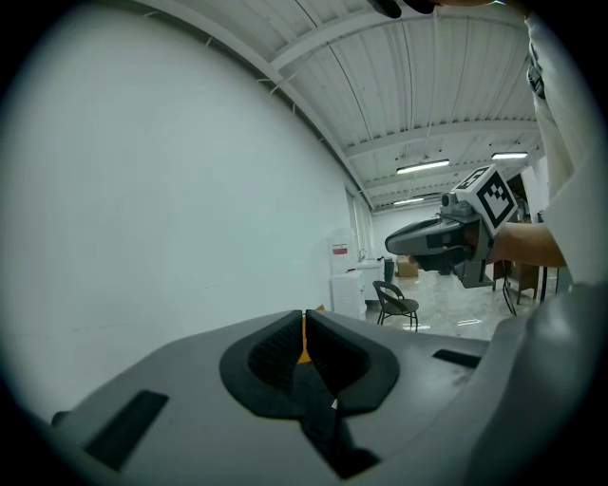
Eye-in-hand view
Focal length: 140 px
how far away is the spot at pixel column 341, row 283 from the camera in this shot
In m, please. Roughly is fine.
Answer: 1.6 m
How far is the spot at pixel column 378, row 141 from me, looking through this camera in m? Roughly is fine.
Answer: 2.2 m
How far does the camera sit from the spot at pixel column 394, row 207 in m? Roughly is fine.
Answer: 4.5 m
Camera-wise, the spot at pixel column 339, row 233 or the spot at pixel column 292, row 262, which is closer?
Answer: The spot at pixel column 292, row 262
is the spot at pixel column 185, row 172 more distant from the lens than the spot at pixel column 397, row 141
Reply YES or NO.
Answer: NO
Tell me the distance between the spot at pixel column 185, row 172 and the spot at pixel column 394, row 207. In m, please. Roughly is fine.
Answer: 5.5 m
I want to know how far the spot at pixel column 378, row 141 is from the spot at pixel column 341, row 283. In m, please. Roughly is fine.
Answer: 2.6 m
